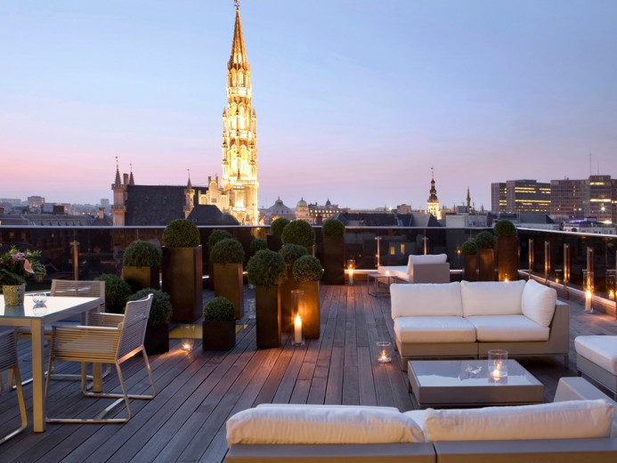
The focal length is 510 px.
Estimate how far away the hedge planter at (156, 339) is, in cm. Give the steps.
Edges: (156, 324), (156, 354)
Actual span ≈ 34.3 cm
Span in the image = 354 - 324 = 30 px
Depth = focal length · actual span / span in the image = 510 · 34.3 / 30 = 583.1 cm
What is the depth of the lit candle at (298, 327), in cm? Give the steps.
Edges: (297, 313), (298, 344)
Actual span ≈ 37.4 cm
Span in the image = √((298 - 297)² + (344 - 313)²) = 31 px
Depth = focal length · actual span / span in the image = 510 · 37.4 / 31 = 615.3 cm
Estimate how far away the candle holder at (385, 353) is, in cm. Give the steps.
Edges: (384, 341), (384, 363)
Actual span ≈ 22.9 cm
Span in the image = 363 - 341 = 22 px
Depth = focal length · actual span / span in the image = 510 · 22.9 / 22 = 530.9 cm
